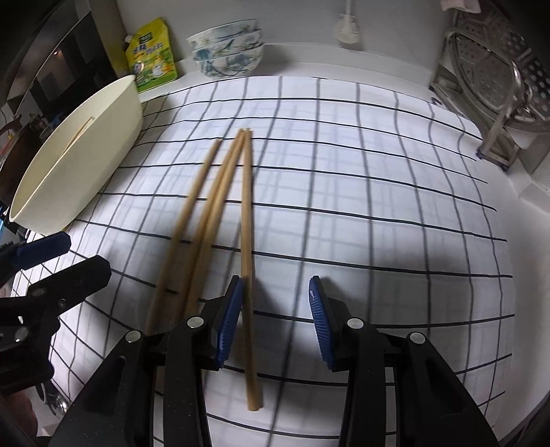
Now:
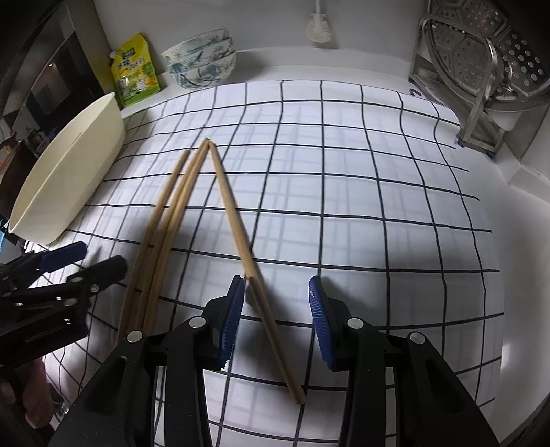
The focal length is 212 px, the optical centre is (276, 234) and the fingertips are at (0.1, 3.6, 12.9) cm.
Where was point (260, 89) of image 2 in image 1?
[296, 85]
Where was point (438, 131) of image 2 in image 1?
[462, 143]
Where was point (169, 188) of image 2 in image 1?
[201, 179]
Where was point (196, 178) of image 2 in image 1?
[235, 171]
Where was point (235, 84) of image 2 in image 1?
[268, 77]
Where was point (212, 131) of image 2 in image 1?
[245, 123]
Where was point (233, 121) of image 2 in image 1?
[267, 114]
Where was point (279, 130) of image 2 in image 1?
[318, 128]
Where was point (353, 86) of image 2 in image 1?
[388, 91]
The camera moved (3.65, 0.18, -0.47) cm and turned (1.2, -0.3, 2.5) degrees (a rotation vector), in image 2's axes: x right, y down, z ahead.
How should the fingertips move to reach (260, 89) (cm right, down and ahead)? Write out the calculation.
Match in image 1: (296, 85)
Lens distortion: too large to triangulate
Depth by eye ≈ 21.8 cm
Right of the camera ≈ -2.0 cm
Down from the camera ≈ -18.0 cm
Offset = (right, down, depth) - fingertips = (-2.0, -18.0, 21.8) - (0.1, 3.6, 12.9) = (-2.1, -21.6, 8.9) cm
Between the fingers? no
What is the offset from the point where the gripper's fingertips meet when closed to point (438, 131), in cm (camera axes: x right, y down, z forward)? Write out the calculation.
Match in image 1: (462, 143)
Lens distortion: too large to triangulate
Depth by eye ≈ 17.7 cm
Right of the camera ≈ 19.8 cm
Down from the camera ≈ -12.5 cm
Offset = (right, down, depth) - fingertips = (19.8, -12.5, 17.7) - (0.1, 3.6, 12.9) = (19.7, -16.1, 4.8) cm
Between the fingers? no
